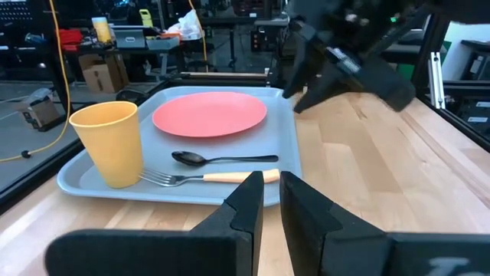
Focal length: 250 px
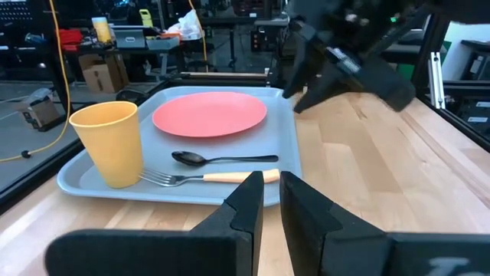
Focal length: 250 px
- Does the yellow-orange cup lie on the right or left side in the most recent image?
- left
